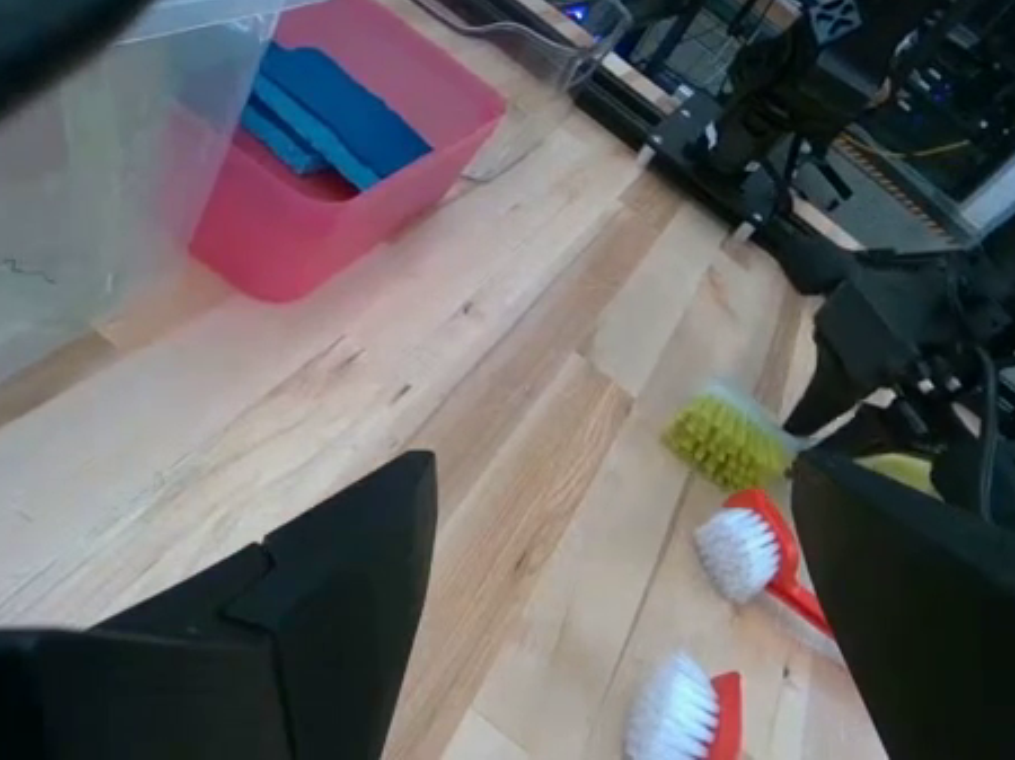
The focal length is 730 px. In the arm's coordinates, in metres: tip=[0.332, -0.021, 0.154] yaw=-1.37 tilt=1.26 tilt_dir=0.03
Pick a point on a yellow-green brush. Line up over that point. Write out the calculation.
Yellow-green brush: pixel (725, 436)
Spot straight below the gripper: below the image
Error right in the image ≈ 0.164 m
Error up in the image ≈ 0.202 m
Image right, in the arm's axes = (cos(yaw), sin(yaw)) = (cos(-1.37), sin(-1.37)) = (0.199, -0.980)
Image up, in the arm's axes = (-sin(yaw), cos(yaw)) = (0.980, 0.199)
Move = error right × image right + error up × image up = 0.164 × (0.199, -0.980) + 0.202 × (0.980, 0.199) = (0.231, -0.121) m
Goal = tip + move = (0.332, -0.021) + (0.231, -0.121) = (0.563, -0.142) m
Length of the move = √(0.231² + (-0.121)²) = 0.261 m
Lined up before moving (within 0.02 m)? 0.261 ≥ 0.02, so no
